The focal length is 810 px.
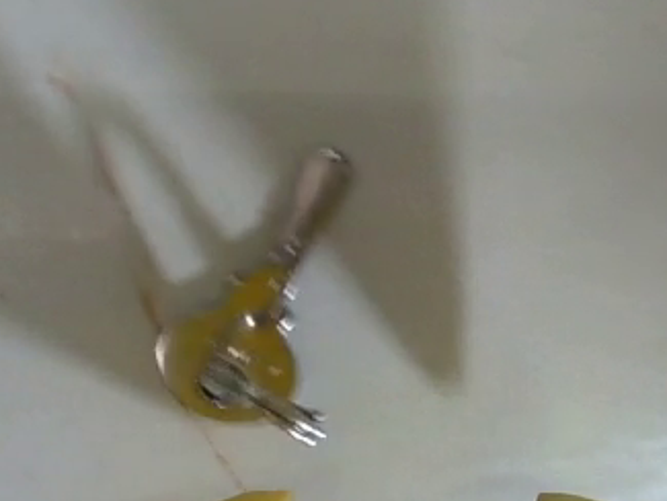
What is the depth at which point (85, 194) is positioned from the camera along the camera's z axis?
85 mm

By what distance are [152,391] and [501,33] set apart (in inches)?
2.19

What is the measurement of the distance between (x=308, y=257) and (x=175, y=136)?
0.061ft

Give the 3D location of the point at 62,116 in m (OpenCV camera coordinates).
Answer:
(-0.026, -0.013, 0.081)

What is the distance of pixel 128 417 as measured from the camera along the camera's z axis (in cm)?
9.7

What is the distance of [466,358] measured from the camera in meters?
0.093

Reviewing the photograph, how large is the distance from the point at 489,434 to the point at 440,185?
33 mm

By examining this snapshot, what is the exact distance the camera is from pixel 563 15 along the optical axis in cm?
7.5

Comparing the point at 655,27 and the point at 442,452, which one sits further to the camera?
the point at 442,452

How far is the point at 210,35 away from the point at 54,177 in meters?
0.022

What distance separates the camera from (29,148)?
0.083 m

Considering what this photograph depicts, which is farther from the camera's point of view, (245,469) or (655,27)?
(245,469)

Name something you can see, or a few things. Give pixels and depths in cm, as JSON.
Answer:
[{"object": "key", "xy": [245, 337], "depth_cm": 9.2}]

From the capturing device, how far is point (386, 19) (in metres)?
0.076

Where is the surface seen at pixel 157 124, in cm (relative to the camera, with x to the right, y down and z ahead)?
(-1.7, -1.2, 8.1)

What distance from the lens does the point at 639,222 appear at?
0.085 m

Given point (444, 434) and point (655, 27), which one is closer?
point (655, 27)

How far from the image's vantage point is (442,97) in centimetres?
7.9
